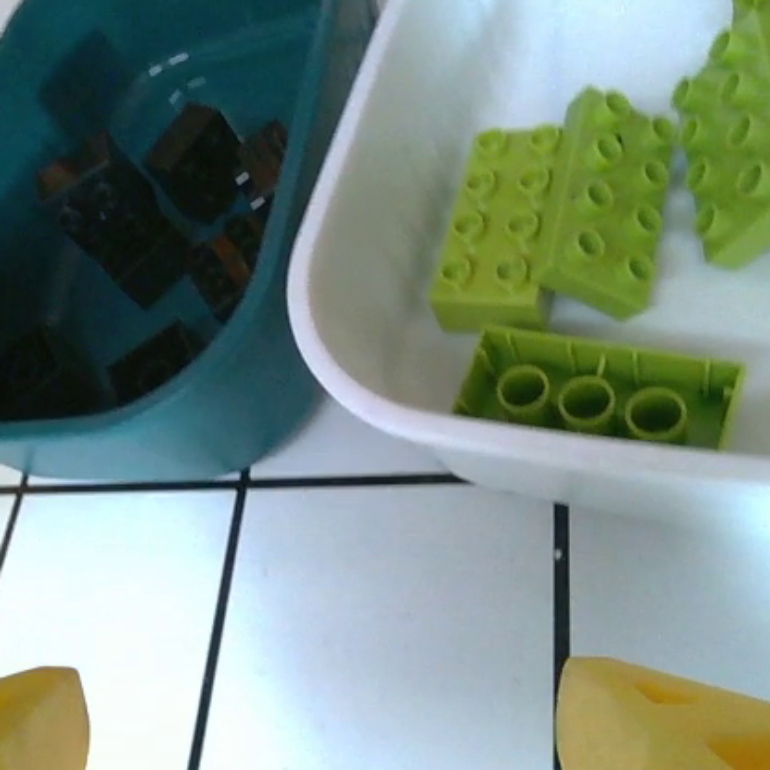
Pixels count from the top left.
In a mirror-image copy of this picture, where would the lime green brick at (x=485, y=284) be relative to the small green brick at (x=757, y=179): left or right?
Answer:
Right
Rotate the picture 90 degrees clockwise. Does the small green brick at (x=757, y=179) end up above or below the lime green brick at (x=485, y=284)?
Answer:
Below
